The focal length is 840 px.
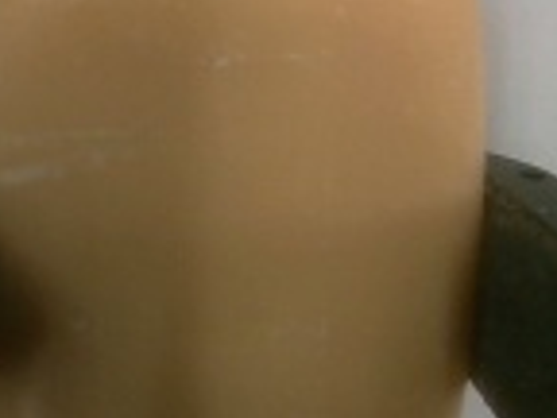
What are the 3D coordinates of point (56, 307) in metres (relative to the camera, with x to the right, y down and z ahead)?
(-0.022, 0.010, 0.083)

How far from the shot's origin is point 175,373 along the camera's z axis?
8.5cm

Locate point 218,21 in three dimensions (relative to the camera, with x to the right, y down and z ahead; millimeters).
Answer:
(-6, -17, 77)

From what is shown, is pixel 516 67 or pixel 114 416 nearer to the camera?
pixel 114 416

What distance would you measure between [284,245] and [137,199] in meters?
0.01

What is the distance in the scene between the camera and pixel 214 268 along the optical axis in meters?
0.08

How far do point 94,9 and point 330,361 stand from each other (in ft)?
0.14

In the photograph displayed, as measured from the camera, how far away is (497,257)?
0.09m

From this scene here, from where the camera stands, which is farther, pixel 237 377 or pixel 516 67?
pixel 516 67

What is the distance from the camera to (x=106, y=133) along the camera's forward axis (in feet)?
0.26

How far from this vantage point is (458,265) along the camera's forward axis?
0.09 m

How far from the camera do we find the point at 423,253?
0.09 meters

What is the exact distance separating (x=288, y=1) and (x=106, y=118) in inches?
0.79

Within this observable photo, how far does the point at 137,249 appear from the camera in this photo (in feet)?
0.27

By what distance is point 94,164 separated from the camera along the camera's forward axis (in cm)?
7.9

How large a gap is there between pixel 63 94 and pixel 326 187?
27 millimetres

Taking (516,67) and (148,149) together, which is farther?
(516,67)

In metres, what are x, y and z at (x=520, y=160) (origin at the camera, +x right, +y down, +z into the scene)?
(0.033, -0.007, 0.127)

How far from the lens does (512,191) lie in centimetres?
9.2

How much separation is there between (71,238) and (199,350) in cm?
1.7
